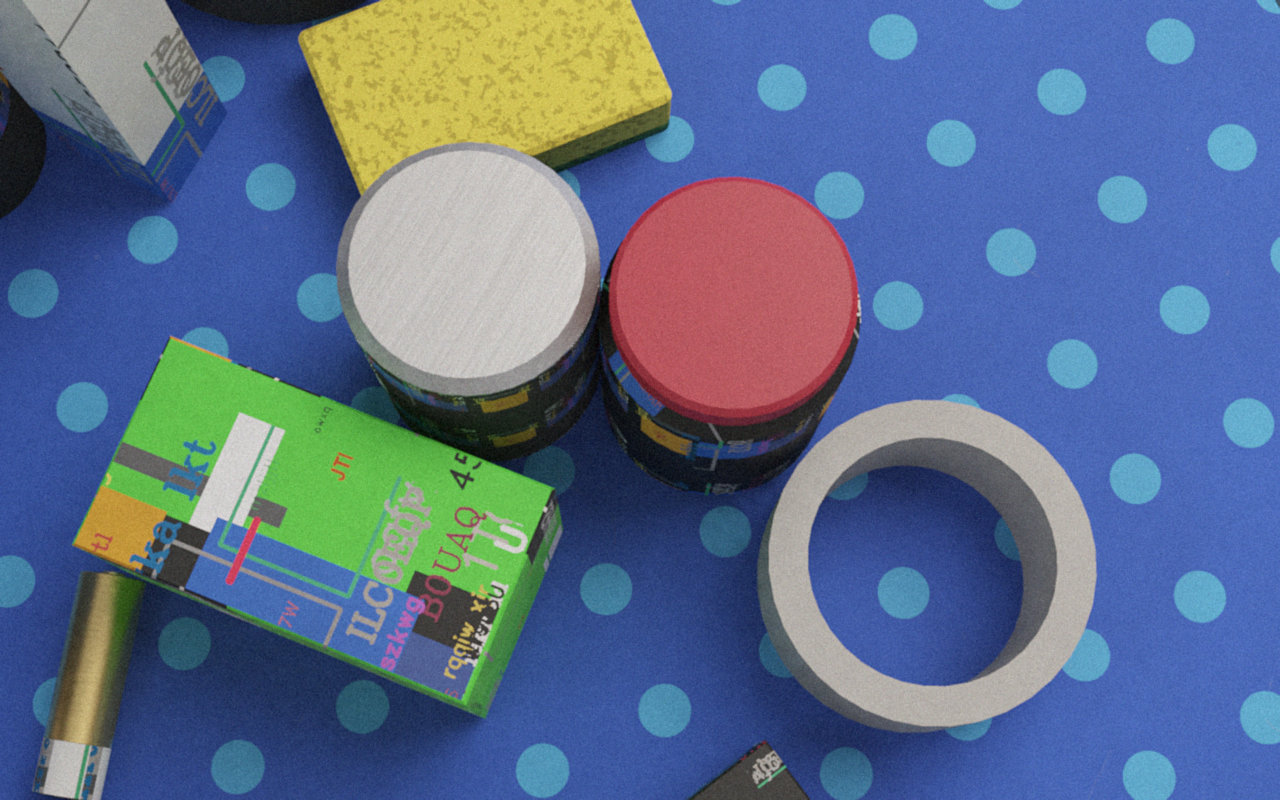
- the box at (325, 526) camera range (m): 0.529
- camera-to-jar at (725, 333) distance (m): 0.505
- Euclidean distance the jar at (725, 333) to the sponge at (487, 79) (m): 0.159
